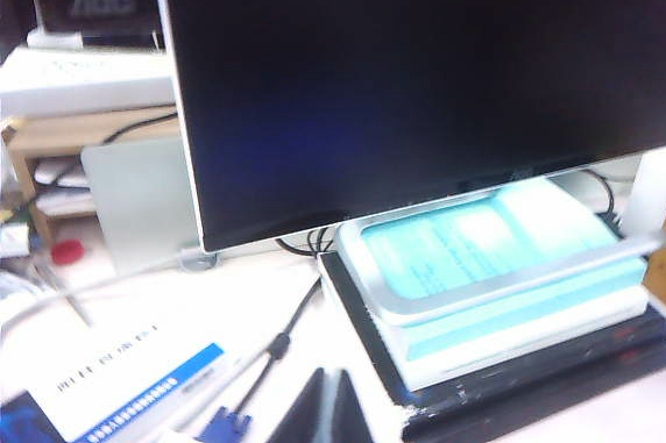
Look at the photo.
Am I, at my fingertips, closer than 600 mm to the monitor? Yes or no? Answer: yes
